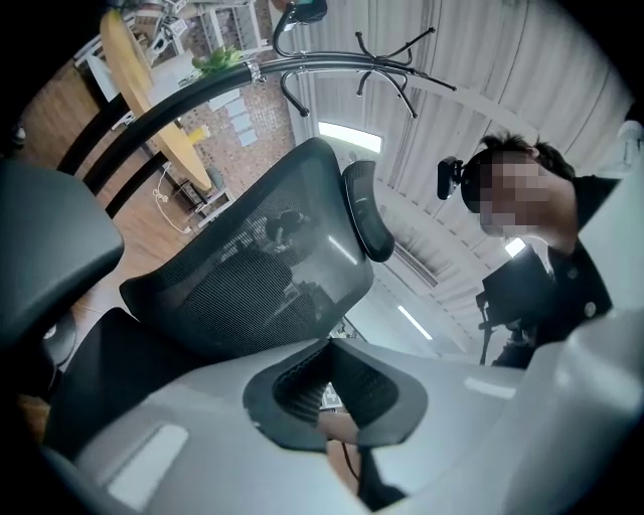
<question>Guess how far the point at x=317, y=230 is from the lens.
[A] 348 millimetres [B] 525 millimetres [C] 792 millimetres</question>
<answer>A</answer>
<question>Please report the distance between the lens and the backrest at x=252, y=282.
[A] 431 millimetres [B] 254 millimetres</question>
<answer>B</answer>
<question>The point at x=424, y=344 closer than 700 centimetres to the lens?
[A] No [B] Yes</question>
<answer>B</answer>
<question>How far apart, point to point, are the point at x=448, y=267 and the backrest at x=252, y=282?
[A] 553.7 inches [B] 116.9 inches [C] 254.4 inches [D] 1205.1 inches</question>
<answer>B</answer>
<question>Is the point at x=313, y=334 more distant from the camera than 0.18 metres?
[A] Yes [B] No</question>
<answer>A</answer>
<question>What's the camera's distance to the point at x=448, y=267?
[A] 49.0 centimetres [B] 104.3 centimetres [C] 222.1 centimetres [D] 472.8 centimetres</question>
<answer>C</answer>
